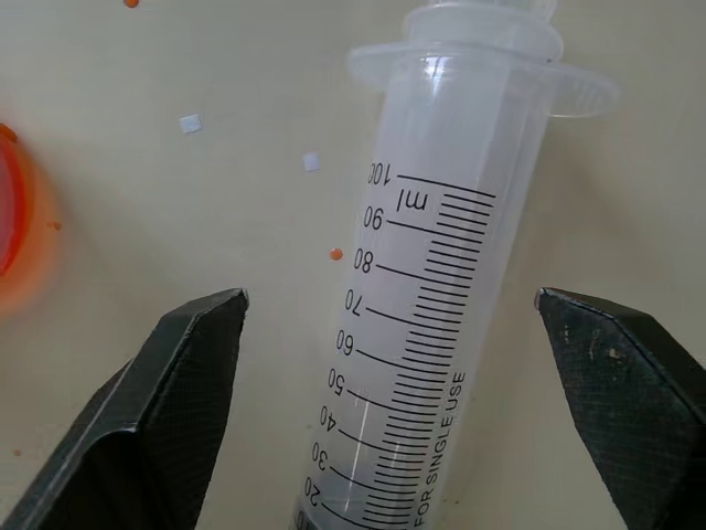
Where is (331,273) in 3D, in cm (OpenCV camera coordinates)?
(-0.5, 0.2, 12.5)

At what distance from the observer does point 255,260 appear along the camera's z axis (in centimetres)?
12.6

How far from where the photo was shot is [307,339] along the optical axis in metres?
0.124

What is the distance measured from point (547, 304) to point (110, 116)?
125 mm

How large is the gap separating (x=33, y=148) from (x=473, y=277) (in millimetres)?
127

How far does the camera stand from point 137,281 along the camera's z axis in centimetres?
12.8

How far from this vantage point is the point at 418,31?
3.78 inches

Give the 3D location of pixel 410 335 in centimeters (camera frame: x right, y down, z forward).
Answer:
(1.4, 1.6, 9.9)

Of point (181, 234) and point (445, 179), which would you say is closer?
point (445, 179)

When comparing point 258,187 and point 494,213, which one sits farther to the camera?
point 258,187

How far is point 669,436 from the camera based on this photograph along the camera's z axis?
61 millimetres

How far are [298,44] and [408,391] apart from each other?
0.095m

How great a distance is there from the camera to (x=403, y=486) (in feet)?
0.349

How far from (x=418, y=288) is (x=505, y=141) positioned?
0.038 metres

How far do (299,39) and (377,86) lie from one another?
0.081 ft

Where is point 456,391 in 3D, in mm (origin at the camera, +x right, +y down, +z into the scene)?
(25, 30, 102)

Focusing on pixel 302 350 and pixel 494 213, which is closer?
pixel 494 213

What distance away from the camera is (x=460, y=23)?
93 mm

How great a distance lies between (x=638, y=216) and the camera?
0.379 feet

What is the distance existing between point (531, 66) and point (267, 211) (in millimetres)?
75

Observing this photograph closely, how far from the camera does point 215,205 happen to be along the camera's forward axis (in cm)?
12.5
